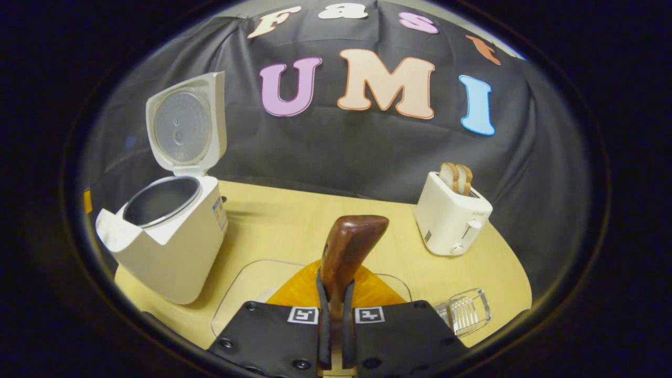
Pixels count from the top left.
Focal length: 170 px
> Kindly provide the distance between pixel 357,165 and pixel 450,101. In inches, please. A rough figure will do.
Roughly 20 in.
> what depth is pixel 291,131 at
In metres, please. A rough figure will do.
Estimated at 0.59 m.
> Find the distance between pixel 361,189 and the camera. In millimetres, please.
It's roughly 659 mm from the lens.
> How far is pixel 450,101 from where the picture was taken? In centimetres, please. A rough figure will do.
The camera is 44 cm from pixel 450,101.
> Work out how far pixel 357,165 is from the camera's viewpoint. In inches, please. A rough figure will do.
Somewhere near 24 in.
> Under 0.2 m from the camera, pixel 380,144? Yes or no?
No.
